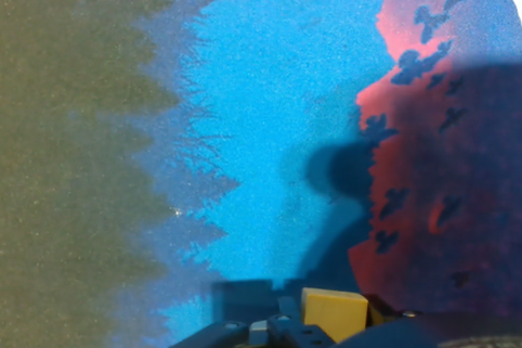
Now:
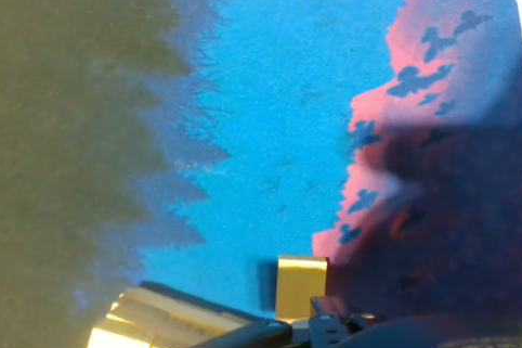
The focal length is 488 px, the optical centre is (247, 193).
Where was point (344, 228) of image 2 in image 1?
[380, 235]
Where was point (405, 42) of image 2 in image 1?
[398, 27]
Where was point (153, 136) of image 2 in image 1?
[151, 179]
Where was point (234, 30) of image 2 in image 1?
[217, 50]
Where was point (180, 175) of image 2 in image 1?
[190, 216]
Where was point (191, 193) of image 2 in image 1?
[206, 233]
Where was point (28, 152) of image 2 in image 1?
[12, 228]
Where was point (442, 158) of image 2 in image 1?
[464, 138]
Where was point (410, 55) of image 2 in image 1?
[406, 39]
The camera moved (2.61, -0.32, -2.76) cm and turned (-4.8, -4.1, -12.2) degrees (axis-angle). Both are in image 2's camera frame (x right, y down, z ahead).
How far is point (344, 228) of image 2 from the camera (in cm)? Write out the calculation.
Same point in image 1: (380, 235)
Lens distortion: small
Corrected for the turn = (380, 235) rotated by (4.8, 4.1, 12.2) degrees = (409, 226)
Parallax in x = 409 - 344 = 65 px
Pixels from centre = 409 - 247 = 162 px
Depth = (focal length · move right - pixels from centre · move ahead) / parallax = (488 · 2.61 - 162 · (-2.76)) / 65 = (1273.68 - (-447.12)) / 65 = 1720.8 / 65 = 26.5 cm
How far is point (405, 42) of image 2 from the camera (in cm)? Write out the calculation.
Same point in image 1: (398, 27)
Lens distortion: small
Corrected for the turn = (398, 27) rotated by (4.8, 4.1, 12.2) degrees = (481, 17)
Parallax in x = 481 - 405 = 76 px
Pixels from centre = 481 - 247 = 234 px
Depth = (focal length · move right - pixels from centre · move ahead) / parallax = (488 · 2.61 - 234 · (-2.76)) / 76 = (1273.68 - (-645.84)) / 76 = 1919.52 / 76 = 25.3 cm
